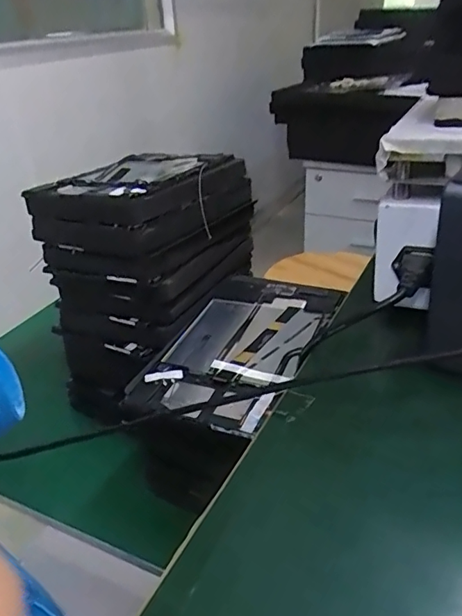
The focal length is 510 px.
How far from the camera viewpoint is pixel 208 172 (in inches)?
24.52

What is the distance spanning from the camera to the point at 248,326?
0.554m

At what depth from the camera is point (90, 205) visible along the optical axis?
1.658ft

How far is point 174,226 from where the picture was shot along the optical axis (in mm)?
555

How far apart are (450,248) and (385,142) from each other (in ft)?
0.300

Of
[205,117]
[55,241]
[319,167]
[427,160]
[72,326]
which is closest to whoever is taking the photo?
[427,160]

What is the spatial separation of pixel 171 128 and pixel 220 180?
124.4 cm

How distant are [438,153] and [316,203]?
1.221 m

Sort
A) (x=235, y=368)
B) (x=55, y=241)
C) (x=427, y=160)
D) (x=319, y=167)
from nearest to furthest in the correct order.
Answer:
1. (x=427, y=160)
2. (x=235, y=368)
3. (x=55, y=241)
4. (x=319, y=167)

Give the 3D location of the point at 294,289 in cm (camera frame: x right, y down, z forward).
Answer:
(7.4, -2.2, 59.4)

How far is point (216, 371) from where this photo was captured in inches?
19.07

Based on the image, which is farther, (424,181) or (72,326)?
(72,326)

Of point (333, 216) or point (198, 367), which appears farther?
point (333, 216)

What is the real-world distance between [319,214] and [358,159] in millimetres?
248

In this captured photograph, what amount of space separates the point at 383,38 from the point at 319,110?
24.1 cm

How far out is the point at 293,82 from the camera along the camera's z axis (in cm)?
143.9

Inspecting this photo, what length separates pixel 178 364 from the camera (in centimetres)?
49.6

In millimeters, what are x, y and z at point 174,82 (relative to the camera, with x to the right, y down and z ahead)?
(-190, -750, 1682)

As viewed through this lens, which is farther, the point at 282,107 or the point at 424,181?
the point at 282,107

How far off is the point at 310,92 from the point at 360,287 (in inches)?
44.51

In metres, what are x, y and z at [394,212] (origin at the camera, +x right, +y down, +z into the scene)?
(0.122, -0.072, 0.379)

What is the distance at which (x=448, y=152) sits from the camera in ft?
1.127

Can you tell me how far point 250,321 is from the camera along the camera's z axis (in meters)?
0.560
